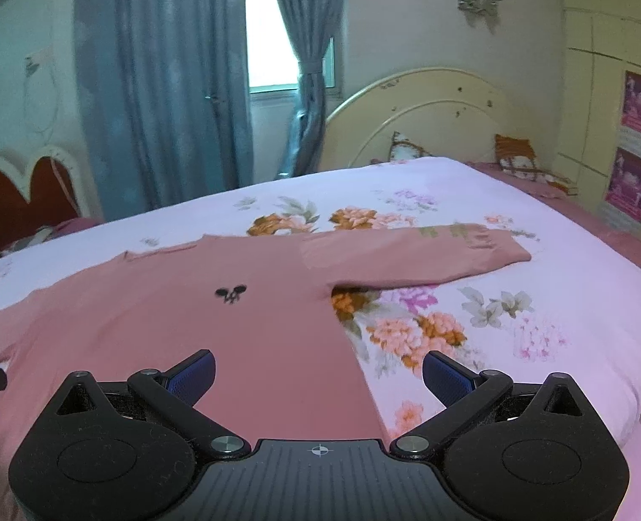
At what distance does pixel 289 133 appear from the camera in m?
1.54

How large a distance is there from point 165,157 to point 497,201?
56.16 inches

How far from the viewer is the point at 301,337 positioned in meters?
0.36

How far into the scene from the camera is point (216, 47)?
115.2 centimetres

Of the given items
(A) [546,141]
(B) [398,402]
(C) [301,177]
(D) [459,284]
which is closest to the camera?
(B) [398,402]

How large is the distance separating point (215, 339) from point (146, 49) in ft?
4.80

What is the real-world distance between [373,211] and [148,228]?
50.0 cm

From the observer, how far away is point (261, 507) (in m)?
0.04

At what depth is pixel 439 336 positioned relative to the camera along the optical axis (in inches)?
13.92

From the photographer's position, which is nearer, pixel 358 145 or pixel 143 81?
pixel 143 81

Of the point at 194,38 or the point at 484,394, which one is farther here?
the point at 194,38

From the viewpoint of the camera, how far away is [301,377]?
31.0cm

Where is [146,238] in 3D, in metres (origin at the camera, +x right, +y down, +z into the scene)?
(-0.372, -0.052, 0.606)

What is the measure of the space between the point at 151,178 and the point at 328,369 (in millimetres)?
1487

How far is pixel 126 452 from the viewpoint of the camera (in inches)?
1.77

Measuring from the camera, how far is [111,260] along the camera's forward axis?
53.0 centimetres

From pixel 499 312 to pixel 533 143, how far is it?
7.681 feet

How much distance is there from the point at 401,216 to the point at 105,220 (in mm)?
1553

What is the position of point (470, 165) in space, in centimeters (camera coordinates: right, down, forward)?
(95.4, -61.6, 180.0)

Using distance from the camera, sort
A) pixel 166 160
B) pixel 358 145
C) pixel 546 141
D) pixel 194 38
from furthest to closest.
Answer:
pixel 546 141 > pixel 358 145 > pixel 166 160 > pixel 194 38

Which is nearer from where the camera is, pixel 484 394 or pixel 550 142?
pixel 484 394

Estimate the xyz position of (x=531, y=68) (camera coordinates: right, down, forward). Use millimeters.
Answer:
(1558, -1451, 1625)

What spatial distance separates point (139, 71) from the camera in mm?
1107
